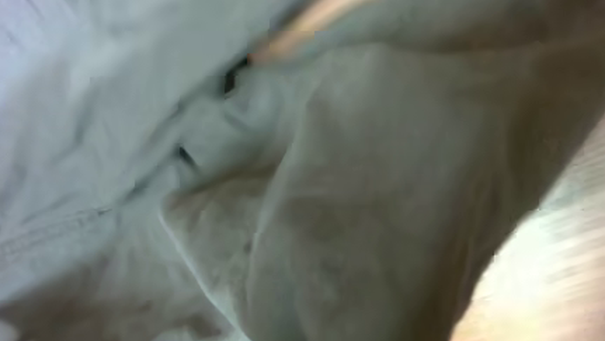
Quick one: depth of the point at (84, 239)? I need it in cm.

32.2 centimeters.

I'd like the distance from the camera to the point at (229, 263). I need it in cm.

24.0 centimeters.

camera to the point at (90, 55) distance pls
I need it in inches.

10.2 inches.

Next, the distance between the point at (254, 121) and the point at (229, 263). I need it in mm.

74 millimeters.

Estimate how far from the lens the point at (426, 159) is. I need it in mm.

176 millimeters.

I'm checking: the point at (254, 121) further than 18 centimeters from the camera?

Yes.

